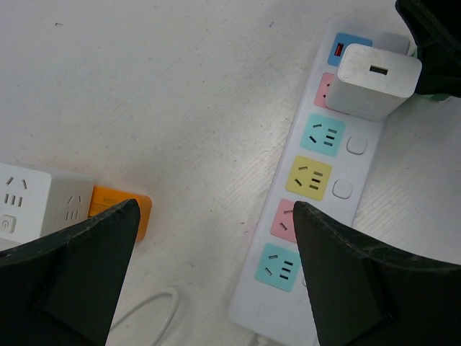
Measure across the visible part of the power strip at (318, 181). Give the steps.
Real size ≈ 7.6 cm
Opposite edges: (277, 168), (361, 195)
Size in pixels = √((361 - 277)² + (195 - 168)²) = 88 px
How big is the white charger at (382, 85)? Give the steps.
Real size ≈ 5.3 cm
Opposite edges: (337, 72), (412, 94)
Size in pixels = √((412 - 337)² + (94 - 72)²) = 78 px
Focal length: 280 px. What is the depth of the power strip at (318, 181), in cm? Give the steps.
Distance from the camera = focal length × real size / size in pixels = 280 × 7.6 / 88 = 24.2 cm
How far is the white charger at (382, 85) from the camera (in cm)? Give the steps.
Distance from the camera = focal length × real size / size in pixels = 280 × 5.3 / 78 = 19.0 cm
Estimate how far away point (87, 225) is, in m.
0.106
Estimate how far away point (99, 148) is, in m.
0.318
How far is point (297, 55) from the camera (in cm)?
30.1
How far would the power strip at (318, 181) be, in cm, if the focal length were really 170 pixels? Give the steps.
Distance from the camera = focal length × real size / size in pixels = 170 × 7.6 / 88 = 14.7 cm
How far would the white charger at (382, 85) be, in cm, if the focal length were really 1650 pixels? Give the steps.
Distance from the camera = focal length × real size / size in pixels = 1650 × 5.3 / 78 = 112.1 cm
